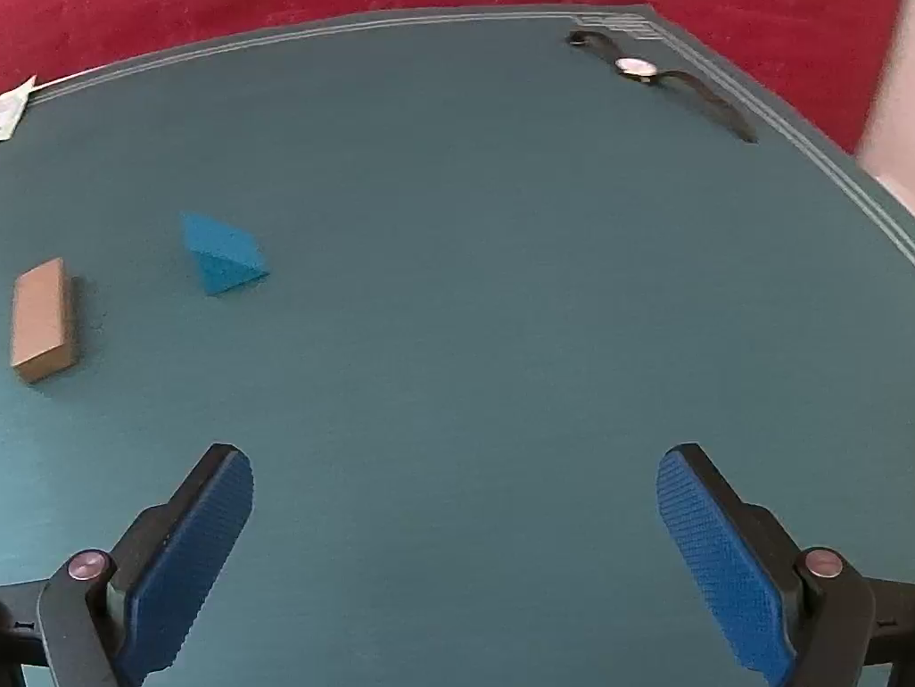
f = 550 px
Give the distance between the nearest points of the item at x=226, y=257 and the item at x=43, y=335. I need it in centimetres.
6.2

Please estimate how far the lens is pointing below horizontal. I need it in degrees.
52

